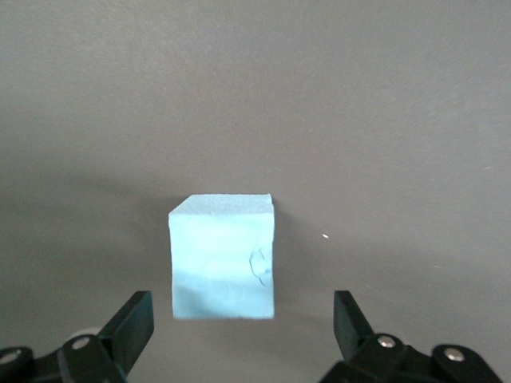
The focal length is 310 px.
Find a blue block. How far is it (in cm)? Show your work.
Position in the image: (220, 231)
Endpoints: (172, 256), (271, 256)
Size in the image = 271 − 172 = 99 px
Real size ≈ 5.1 cm
Depth = focal length × real size / size in the image = 310 × 5.1 / 99 = 16.0 cm
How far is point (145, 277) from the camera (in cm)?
22.3
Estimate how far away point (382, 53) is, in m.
0.20
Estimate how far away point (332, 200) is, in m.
0.22
